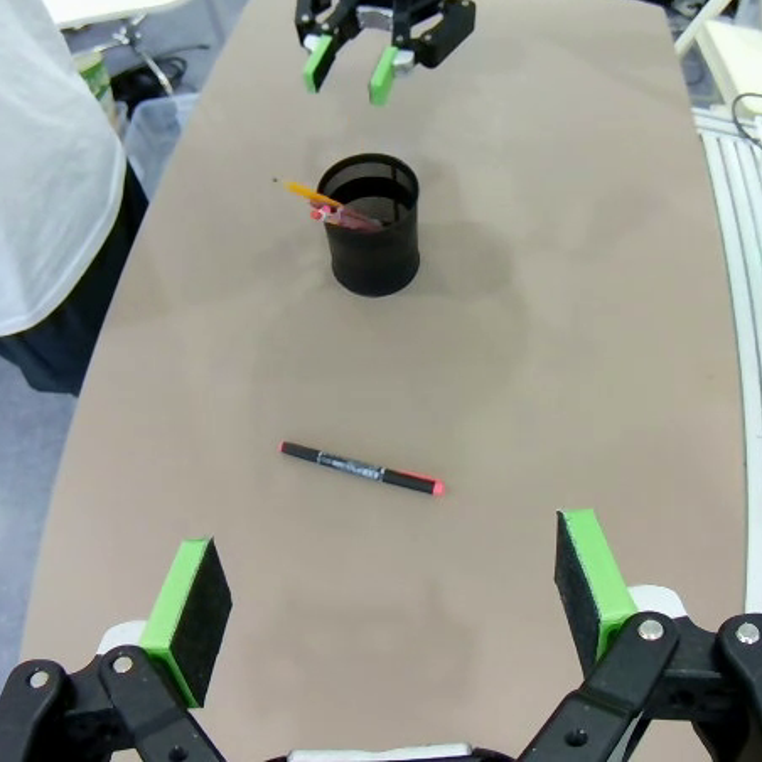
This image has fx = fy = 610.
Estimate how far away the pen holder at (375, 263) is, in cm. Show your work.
True size ~ 12.4 cm
Opposite edges: (362, 156), (387, 293)
Size in the image = sqrt((387 - 362)**2 + (293 - 156)**2) = 139 px
Distance from the camera = focal length * true size / size in the image = 610 * 12.4 / 139 = 54.4 cm
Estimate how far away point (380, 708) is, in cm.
41.3
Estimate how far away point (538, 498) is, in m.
0.471
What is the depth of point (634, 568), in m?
0.442
